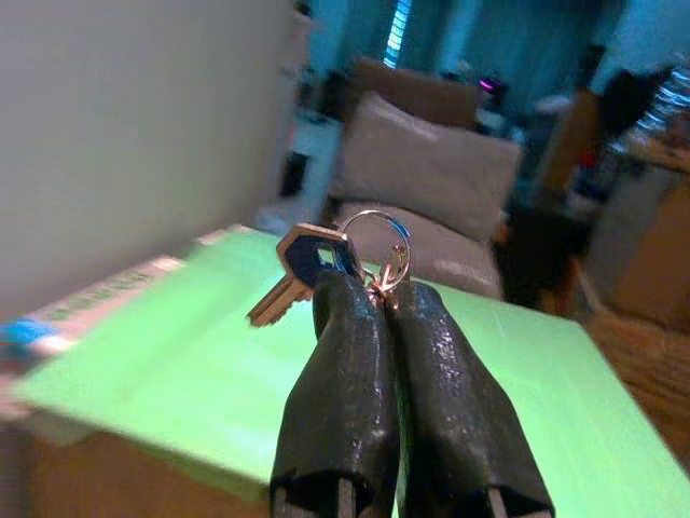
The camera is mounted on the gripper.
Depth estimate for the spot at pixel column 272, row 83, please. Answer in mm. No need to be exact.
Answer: 826 millimetres
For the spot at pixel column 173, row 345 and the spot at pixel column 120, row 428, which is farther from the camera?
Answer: the spot at pixel column 173, row 345
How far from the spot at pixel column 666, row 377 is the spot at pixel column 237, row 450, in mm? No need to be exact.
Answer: 1089 millimetres
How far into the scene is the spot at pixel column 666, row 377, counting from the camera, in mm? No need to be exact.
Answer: 1034 millimetres
